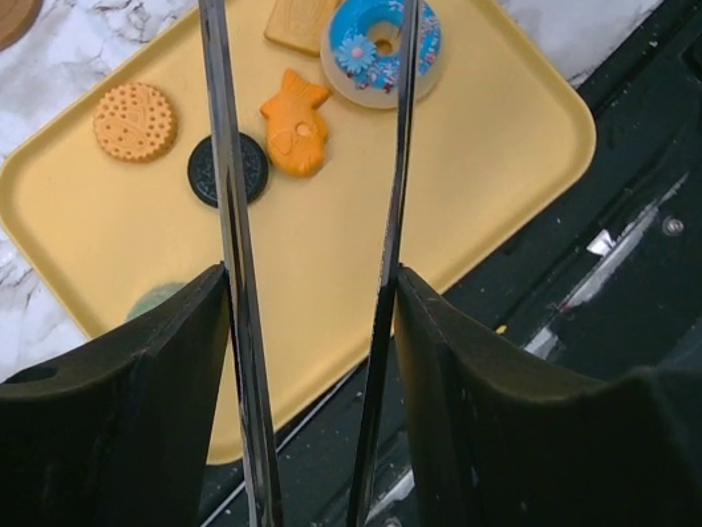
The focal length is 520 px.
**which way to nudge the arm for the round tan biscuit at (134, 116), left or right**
left

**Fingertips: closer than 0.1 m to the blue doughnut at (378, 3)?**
No

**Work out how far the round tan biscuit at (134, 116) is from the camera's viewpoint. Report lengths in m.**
0.302

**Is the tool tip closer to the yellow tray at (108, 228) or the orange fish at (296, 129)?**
orange fish

